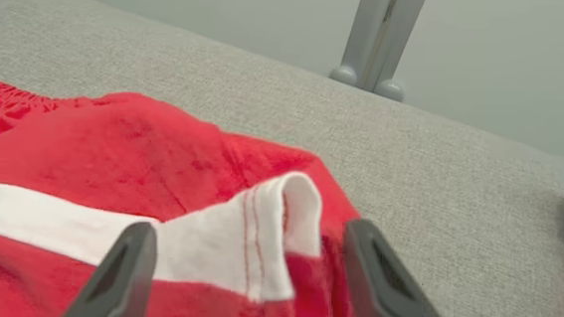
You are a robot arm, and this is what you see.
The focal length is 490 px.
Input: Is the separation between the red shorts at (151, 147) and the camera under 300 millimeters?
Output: yes
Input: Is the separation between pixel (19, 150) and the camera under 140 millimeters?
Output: no
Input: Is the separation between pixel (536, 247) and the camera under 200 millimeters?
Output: no
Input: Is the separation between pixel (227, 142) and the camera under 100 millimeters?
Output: no
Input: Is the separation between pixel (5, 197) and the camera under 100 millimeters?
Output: no
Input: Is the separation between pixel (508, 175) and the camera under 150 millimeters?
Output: no
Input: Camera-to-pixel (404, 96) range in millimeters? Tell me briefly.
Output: Approximately 714 millimeters.
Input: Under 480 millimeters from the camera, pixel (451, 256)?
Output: yes
